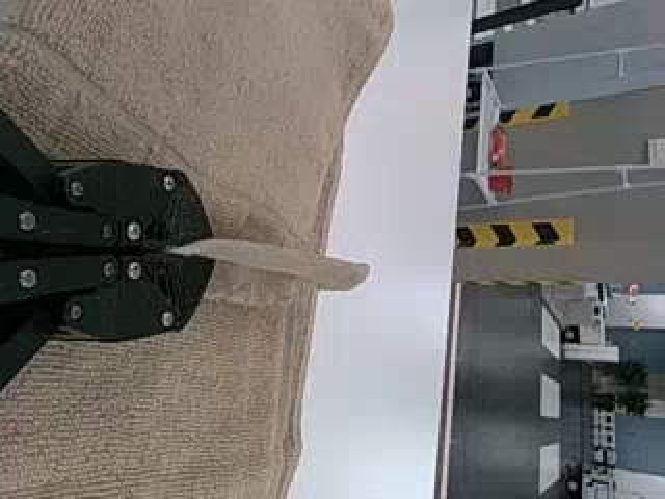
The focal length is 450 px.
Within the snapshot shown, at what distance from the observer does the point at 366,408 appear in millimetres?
348

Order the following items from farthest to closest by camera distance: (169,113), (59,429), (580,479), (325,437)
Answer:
1. (580,479)
2. (325,437)
3. (169,113)
4. (59,429)

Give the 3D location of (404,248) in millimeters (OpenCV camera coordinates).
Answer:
(67, -1, 413)

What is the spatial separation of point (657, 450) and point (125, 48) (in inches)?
546.85

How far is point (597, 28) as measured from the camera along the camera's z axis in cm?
213.9

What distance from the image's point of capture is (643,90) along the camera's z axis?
1.926 m

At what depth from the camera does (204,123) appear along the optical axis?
0.220 metres

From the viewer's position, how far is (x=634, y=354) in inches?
440.96

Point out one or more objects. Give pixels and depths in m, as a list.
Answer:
- towel (196, 94): 0.216 m

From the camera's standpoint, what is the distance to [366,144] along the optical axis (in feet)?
1.202

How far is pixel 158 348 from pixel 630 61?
238.5cm

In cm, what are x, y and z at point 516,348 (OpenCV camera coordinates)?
(196.9, 105.7, 469.3)

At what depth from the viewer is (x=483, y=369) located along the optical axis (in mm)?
3608

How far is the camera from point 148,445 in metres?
0.192

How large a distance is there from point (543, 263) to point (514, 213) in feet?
1.367

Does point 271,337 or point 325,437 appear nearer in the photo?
point 271,337

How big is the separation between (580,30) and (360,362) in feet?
8.261
